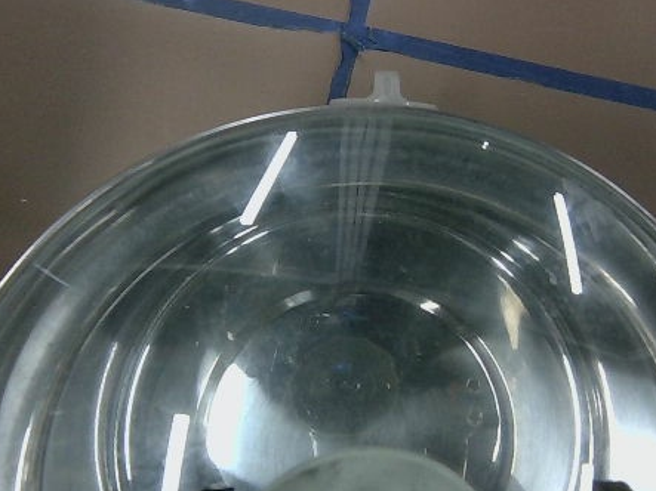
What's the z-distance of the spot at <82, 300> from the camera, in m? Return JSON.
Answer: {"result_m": 0.201}
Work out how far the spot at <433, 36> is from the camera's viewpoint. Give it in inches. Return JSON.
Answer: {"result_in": 12.8}
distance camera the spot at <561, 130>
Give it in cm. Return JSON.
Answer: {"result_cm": 32.5}
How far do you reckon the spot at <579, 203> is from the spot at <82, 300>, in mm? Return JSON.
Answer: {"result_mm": 147}
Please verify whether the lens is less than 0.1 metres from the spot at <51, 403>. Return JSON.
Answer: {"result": false}
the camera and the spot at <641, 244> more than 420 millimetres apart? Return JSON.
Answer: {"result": false}
